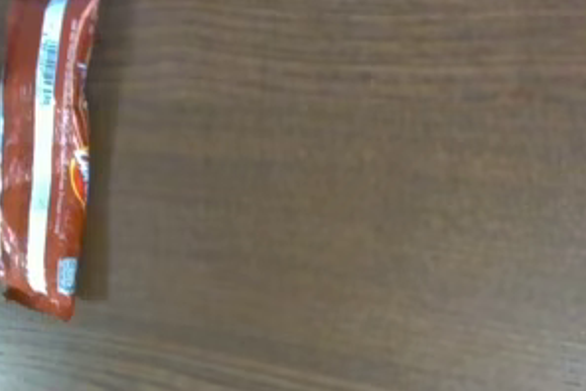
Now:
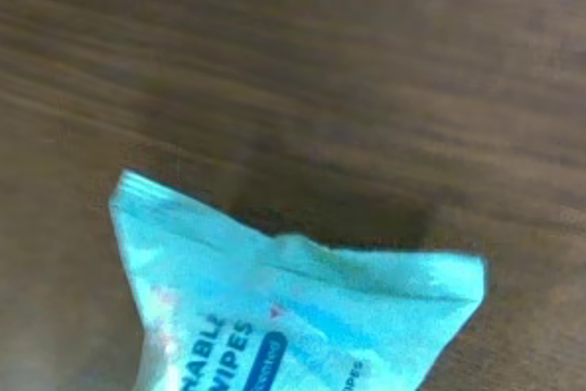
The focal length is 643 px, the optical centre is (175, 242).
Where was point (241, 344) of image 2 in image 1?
out of view
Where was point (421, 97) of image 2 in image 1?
out of view
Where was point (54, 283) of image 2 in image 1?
out of view
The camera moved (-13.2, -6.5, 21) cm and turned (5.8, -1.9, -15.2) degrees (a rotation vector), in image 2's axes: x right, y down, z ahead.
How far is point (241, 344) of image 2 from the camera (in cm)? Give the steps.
Same point in image 1: out of view, so can't triangulate
Depth by eye: about 13.3 cm
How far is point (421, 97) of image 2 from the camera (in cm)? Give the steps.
Same point in image 1: out of view, so can't triangulate
Depth by eye: about 16.1 cm
